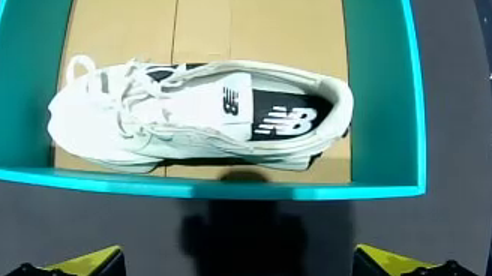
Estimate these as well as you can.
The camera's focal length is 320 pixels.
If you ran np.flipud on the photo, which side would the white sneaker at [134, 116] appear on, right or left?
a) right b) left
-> b)
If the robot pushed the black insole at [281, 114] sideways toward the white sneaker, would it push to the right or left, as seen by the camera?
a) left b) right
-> a)
